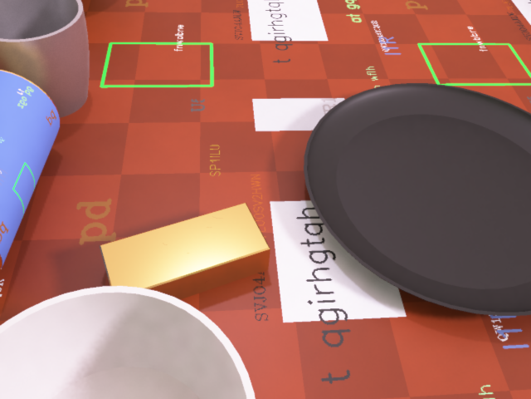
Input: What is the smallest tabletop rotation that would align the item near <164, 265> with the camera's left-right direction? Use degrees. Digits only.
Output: 23
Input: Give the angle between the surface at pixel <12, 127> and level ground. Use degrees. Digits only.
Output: 46
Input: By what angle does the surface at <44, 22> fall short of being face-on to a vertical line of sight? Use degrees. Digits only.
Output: 83
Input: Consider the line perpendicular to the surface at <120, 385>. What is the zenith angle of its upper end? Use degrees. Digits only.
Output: 0
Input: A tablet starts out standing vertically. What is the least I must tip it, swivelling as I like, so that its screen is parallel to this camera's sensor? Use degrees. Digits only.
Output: 49
